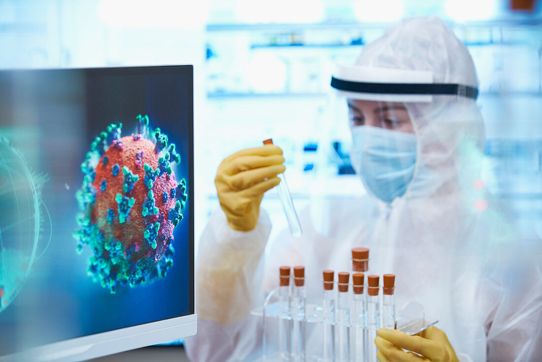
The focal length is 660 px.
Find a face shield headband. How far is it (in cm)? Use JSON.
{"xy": [394, 85], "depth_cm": 102.0}
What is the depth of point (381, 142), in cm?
106.8
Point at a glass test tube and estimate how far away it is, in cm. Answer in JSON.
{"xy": [287, 202], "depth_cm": 95.5}
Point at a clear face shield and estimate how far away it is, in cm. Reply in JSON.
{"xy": [396, 129], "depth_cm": 106.3}
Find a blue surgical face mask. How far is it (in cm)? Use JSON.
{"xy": [384, 160], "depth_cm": 107.7}
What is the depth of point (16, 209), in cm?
67.3
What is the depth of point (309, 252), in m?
1.112
